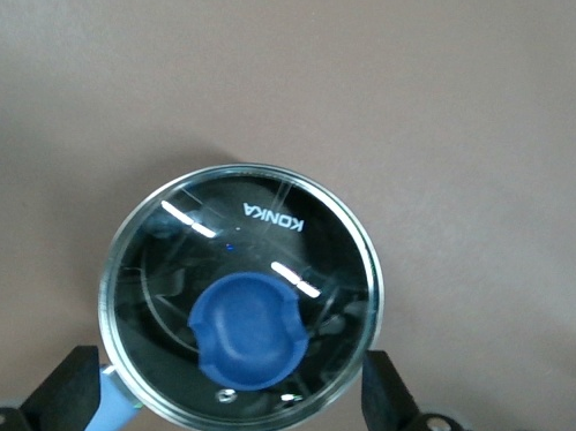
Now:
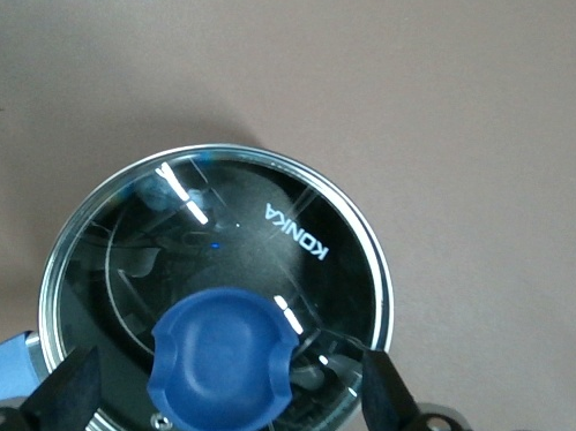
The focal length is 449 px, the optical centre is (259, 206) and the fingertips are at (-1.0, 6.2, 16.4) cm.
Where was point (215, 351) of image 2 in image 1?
[241, 325]
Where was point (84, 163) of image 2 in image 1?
[101, 222]
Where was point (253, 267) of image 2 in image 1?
[263, 258]
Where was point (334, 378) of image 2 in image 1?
[353, 319]
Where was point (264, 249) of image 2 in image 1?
[267, 240]
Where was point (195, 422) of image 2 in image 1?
[245, 380]
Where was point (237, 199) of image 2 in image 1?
[230, 208]
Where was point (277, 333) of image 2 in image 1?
[279, 295]
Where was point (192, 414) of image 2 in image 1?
[240, 376]
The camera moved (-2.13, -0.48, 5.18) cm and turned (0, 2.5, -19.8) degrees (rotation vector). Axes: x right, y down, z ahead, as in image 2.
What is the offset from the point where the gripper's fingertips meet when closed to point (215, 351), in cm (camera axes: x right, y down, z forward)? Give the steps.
Same point in image 1: (241, 325)
Lens distortion: small
With the camera's turn undone = (241, 325) rotated by (0, -2.5, 19.8) degrees = (182, 309)
Disparity in y = 309 − 351 = -42 px
Pixels from centre = 309 − 206 = 103 px
Depth = (focal length × move down − pixels from centre × move ahead) ÷ disparity = (449 × (-0.48) − 103 × 5.18) ÷ (-42) = (-215.52 − 533.54) ÷ (-42) = -749.06 ÷ (-42) = 17.8 cm
Right of the camera = (x − centre x) × depth ÷ focal length = (215 − 259) × 17.8 ÷ 449 = -1.7 cm
Down from the camera = (y − centre y) × depth ÷ focal length = (351 − 206) × 17.8 ÷ 449 = 5.7 cm
Offset = (right, down, depth) − fingertips = (-1.7, 5.7, 17.8) − (-1.0, 6.2, 16.4) = (-0.7, -0.5, 1.4) cm
Would the fingertips close on that exact spot? no
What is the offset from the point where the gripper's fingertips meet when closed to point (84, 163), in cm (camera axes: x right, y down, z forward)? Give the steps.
Same point in image 1: (101, 222)
Lens distortion: small
With the camera's turn undone = (101, 222) rotated by (0, -2.5, 19.8) degrees = (83, 164)
Disparity in x = 83 − 84 = -1 px, too small to triangulate
Depth by eye ≈ 28.3 cm
Right of the camera = (x − centre x) × depth ÷ focal length = (84 − 259) × 28.3 ÷ 449 = -11.0 cm
Down from the camera = (y − centre y) × depth ÷ focal length = (163 − 206) × 28.3 ÷ 449 = -2.7 cm
Offset = (right, down, depth) − fingertips = (-11.0, -2.7, 28.3) − (-1.0, 6.2, 16.4) = (-10.0, -8.9, 11.9) cm
Would the fingertips close on that exact spot? no
